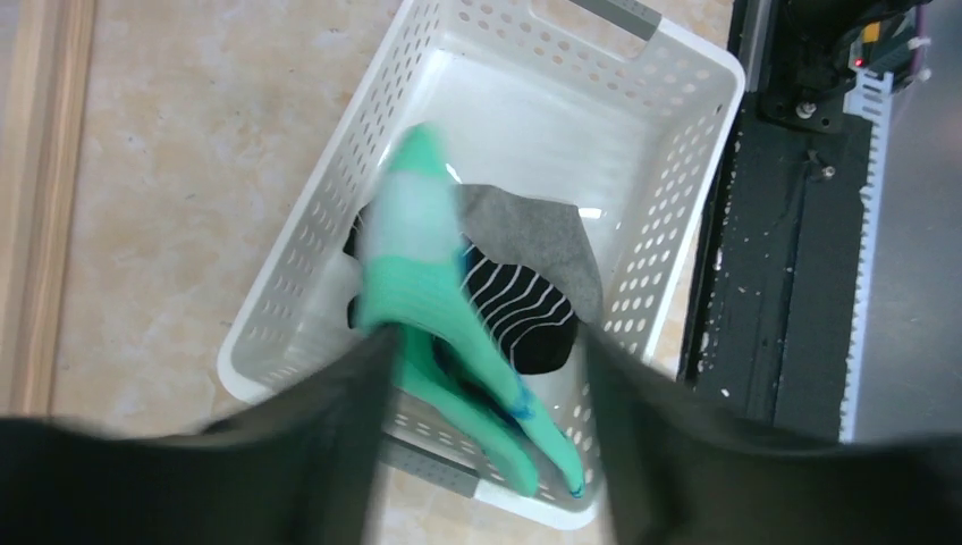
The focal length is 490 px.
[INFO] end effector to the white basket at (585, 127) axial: 0.24 m
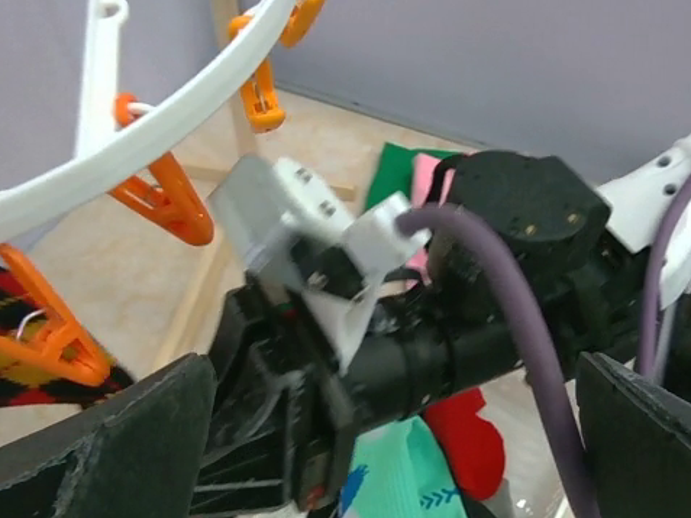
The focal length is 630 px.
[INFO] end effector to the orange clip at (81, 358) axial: 0.05 m
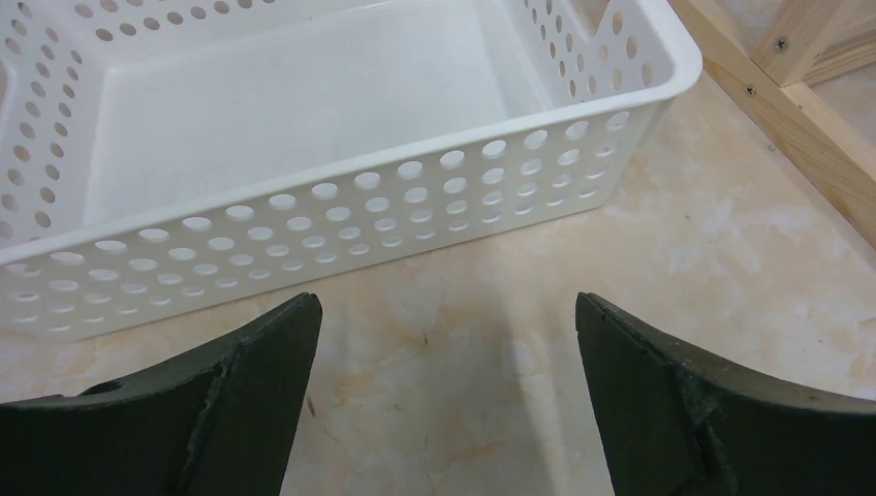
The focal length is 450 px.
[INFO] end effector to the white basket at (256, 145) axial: 0.13 m
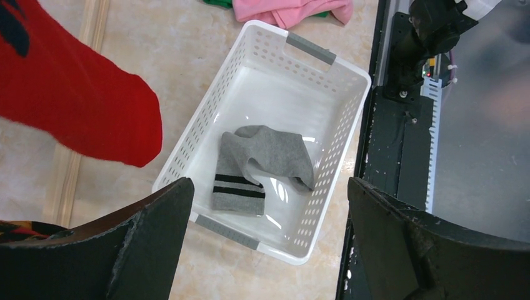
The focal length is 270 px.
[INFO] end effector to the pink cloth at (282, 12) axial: 0.42 m
